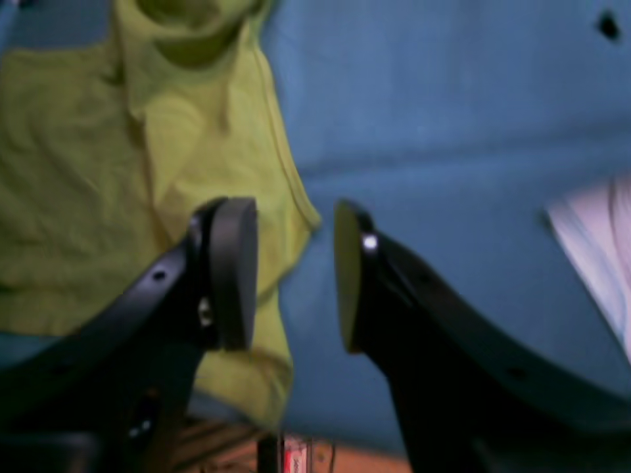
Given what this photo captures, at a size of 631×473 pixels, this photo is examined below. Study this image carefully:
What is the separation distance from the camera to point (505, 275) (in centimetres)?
20.5

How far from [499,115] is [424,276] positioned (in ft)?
0.616

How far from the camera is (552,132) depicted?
212 mm

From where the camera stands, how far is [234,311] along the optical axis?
8.7 centimetres

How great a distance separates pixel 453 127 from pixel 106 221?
317mm

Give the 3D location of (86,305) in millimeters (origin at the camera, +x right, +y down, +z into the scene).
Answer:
(-212, 64, 319)

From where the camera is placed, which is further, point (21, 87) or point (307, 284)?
point (21, 87)

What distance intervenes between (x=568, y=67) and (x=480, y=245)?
0.115m

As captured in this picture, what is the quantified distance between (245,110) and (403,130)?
12.5cm

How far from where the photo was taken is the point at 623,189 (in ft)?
0.630

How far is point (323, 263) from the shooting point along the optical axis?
0.795ft

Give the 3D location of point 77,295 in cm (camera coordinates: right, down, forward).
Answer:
(-22.6, 5.6, 32.7)

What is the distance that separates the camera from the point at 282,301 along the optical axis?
0.806 ft

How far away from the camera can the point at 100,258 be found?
1.085 feet

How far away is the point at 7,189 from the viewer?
16.07 inches

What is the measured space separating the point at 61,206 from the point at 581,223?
1.469ft

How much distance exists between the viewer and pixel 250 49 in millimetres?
308

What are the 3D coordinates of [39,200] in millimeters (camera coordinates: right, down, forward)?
(-312, -41, 385)

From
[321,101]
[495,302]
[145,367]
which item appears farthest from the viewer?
[321,101]

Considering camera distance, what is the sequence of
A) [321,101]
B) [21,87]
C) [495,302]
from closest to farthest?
[495,302] < [321,101] < [21,87]

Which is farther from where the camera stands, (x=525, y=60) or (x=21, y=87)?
(x=21, y=87)

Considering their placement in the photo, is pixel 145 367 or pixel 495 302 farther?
pixel 495 302

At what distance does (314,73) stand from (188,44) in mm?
142
